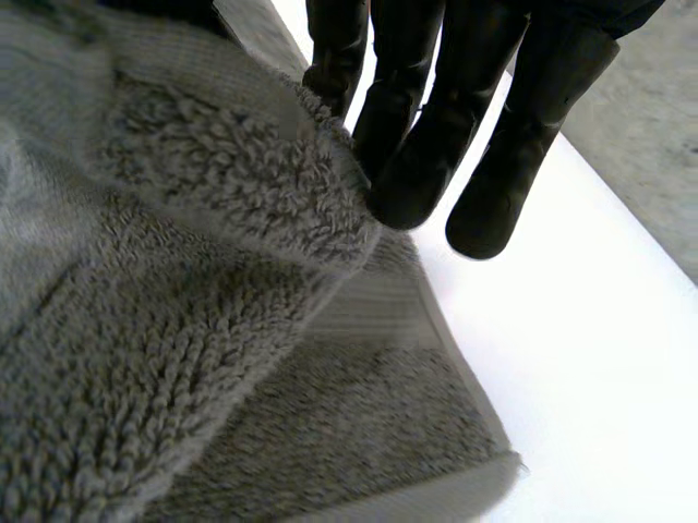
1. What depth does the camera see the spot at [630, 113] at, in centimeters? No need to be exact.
It's 44 cm away.
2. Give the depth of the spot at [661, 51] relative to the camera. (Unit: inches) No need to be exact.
About 16 in from the camera.
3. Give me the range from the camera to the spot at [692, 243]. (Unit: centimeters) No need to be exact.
About 43 cm.
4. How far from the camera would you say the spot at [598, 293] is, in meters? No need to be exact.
0.32 m.
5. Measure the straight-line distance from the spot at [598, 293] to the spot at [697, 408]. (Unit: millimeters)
99 mm or so.
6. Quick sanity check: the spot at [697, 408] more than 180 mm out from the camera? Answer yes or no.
yes
